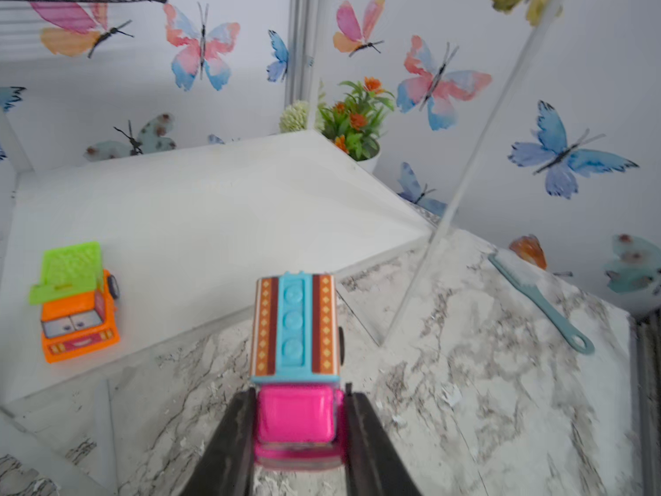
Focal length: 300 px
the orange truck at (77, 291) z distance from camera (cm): 13.4
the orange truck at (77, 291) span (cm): 5.2
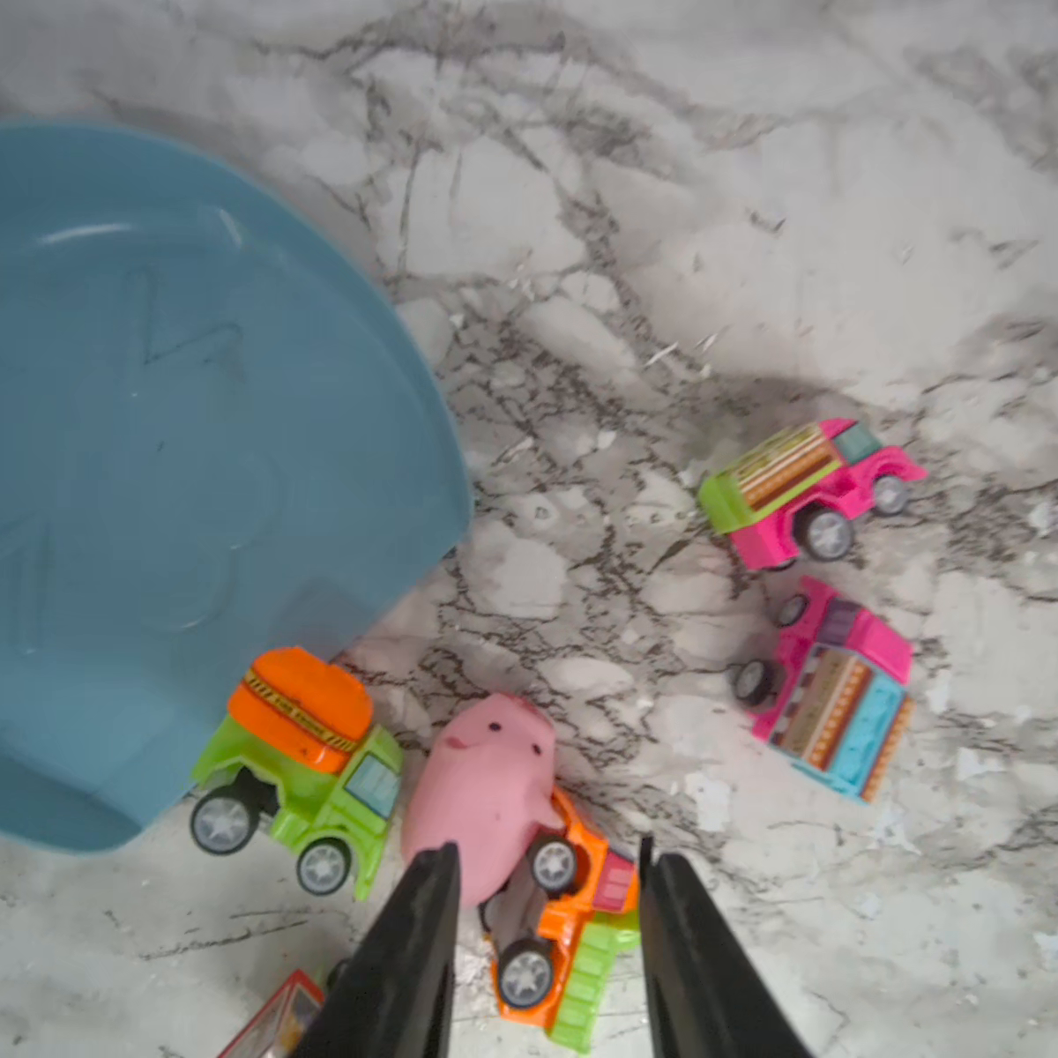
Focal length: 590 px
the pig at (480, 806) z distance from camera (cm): 13.7
